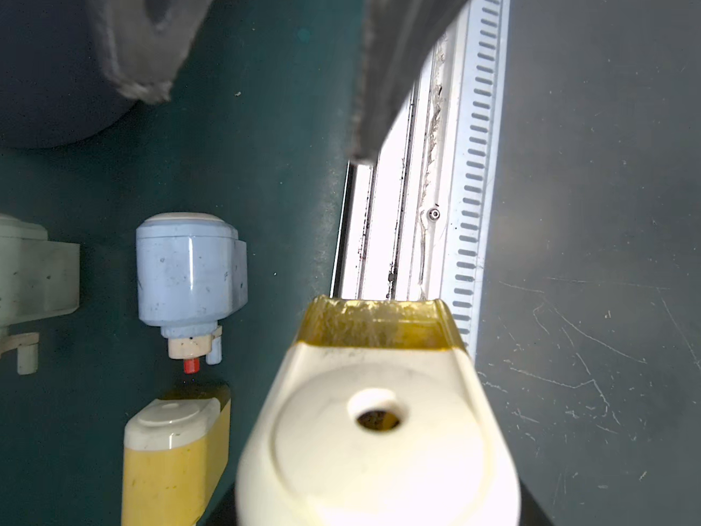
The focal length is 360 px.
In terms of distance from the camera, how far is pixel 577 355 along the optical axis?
331 mm

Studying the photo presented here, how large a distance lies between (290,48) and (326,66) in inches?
1.33

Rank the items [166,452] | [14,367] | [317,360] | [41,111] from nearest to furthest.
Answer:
[317,360] < [166,452] < [41,111] < [14,367]

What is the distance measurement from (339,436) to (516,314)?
1.013 ft

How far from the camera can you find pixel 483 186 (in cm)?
32.8

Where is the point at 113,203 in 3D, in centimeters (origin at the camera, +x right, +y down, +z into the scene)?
(-18.7, -4.4, 30.0)

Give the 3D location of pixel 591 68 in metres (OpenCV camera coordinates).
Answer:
(0.241, -0.182, 0.342)

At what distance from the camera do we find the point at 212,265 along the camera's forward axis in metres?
0.229

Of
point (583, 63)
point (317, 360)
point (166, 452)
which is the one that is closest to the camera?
point (317, 360)

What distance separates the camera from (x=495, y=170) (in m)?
0.329

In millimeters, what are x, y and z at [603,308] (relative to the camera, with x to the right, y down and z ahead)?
(244, 41, 335)

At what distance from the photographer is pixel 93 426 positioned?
0.964ft

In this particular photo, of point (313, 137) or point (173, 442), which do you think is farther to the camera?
point (313, 137)

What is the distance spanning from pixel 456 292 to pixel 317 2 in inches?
10.76

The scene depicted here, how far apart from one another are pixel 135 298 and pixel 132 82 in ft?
0.895

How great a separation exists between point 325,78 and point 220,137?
0.104 meters

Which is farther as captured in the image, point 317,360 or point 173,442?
point 173,442

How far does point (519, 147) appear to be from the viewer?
1.090ft

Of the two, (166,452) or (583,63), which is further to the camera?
(583,63)

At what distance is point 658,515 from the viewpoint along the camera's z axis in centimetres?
33.5

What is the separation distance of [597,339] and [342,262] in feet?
0.827

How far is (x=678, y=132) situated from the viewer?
13.73 inches

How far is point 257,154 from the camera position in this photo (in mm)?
313
